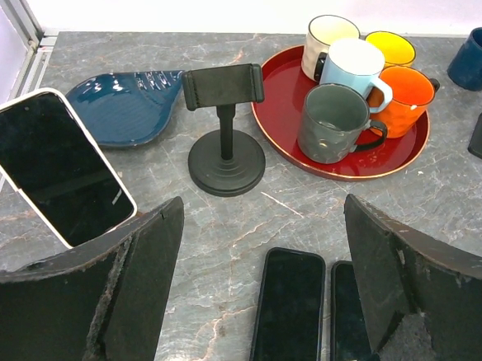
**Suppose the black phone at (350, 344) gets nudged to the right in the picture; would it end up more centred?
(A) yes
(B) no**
B

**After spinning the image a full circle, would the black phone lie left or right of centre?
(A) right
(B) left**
A

